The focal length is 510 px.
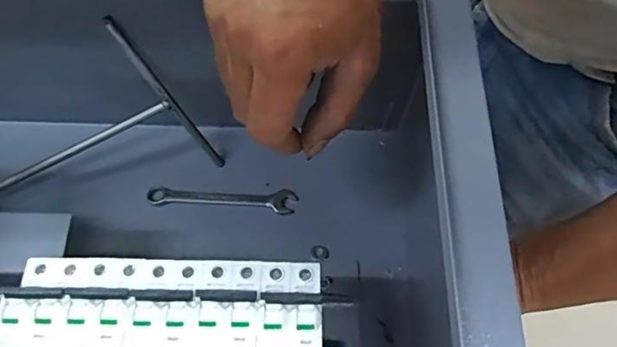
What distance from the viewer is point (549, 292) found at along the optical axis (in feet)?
1.409

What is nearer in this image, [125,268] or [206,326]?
[206,326]

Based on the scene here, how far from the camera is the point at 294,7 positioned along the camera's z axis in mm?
233

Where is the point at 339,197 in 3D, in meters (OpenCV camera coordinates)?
(0.030, 0.023, 0.486)

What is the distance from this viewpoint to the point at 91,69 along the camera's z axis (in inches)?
16.63

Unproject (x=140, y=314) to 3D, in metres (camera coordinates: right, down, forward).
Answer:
(-0.093, 0.077, 0.283)

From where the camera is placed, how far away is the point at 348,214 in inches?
18.91

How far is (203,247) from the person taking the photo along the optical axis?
470 mm

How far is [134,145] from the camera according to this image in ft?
1.662

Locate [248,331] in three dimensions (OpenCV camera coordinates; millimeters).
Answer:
(-33, 86, 280)

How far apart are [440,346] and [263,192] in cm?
21.0

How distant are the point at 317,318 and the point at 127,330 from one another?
10.4 centimetres

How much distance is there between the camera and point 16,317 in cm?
28.2

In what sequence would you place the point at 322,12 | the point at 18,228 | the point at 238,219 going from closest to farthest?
the point at 322,12 < the point at 18,228 < the point at 238,219

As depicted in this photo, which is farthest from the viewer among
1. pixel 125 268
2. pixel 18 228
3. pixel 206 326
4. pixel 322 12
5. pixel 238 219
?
pixel 238 219

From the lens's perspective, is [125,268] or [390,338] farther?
[390,338]

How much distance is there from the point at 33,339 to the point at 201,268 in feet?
0.314

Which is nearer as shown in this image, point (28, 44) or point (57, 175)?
point (28, 44)

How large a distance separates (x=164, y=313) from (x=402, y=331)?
237mm

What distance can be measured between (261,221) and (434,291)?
0.170 metres

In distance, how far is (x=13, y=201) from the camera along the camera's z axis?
46.3 centimetres

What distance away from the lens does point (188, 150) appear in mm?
506

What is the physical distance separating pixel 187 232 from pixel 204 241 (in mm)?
18
